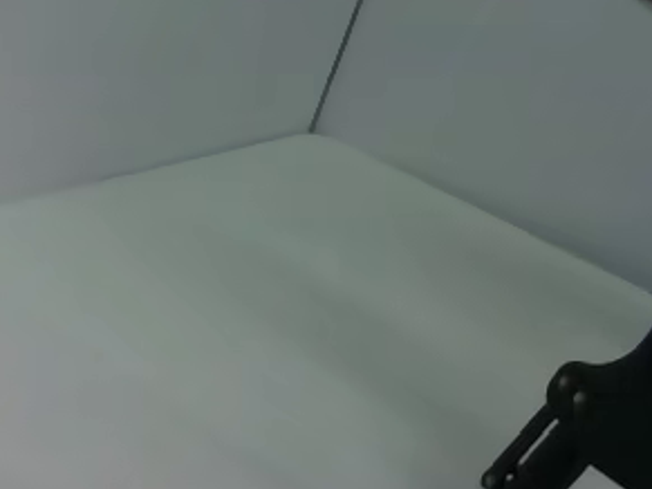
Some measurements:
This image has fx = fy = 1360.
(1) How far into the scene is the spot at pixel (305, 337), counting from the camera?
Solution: 611mm.
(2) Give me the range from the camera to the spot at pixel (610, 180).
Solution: 829mm.
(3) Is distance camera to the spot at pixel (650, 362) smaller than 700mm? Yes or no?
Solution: Yes.
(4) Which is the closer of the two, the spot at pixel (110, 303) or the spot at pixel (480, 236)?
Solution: The spot at pixel (110, 303).
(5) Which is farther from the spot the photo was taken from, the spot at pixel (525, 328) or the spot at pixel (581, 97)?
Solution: The spot at pixel (581, 97).
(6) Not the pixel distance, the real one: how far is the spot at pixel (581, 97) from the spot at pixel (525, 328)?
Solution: 181mm.
